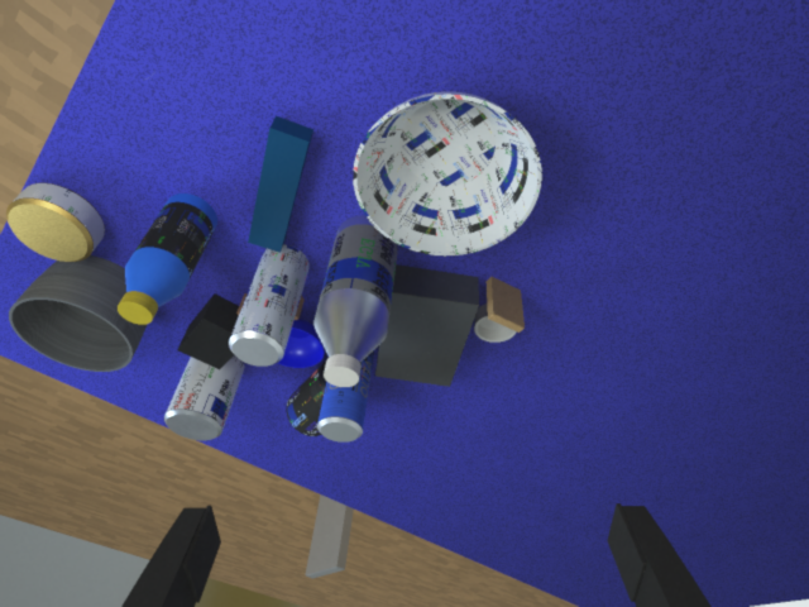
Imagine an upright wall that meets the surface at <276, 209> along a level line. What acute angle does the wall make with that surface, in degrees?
About 90 degrees
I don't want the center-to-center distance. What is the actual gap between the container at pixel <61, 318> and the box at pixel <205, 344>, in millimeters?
About 44 millimeters
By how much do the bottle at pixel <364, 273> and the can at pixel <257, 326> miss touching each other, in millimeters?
About 40 millimeters
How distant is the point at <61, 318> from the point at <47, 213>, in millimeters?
About 192 millimeters
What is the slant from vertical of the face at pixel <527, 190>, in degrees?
About 20 degrees
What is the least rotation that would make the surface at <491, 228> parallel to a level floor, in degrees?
About 68 degrees
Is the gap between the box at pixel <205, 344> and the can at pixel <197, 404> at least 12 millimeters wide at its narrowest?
No
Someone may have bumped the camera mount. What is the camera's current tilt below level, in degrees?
About 43 degrees
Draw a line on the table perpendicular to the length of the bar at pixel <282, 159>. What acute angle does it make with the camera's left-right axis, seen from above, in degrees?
About 16 degrees
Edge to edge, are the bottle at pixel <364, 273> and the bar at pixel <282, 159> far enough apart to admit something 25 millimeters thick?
Yes
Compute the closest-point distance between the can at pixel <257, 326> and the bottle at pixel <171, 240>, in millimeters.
About 56 millimeters
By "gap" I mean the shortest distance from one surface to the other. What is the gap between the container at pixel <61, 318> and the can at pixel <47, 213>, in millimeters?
About 13 millimeters
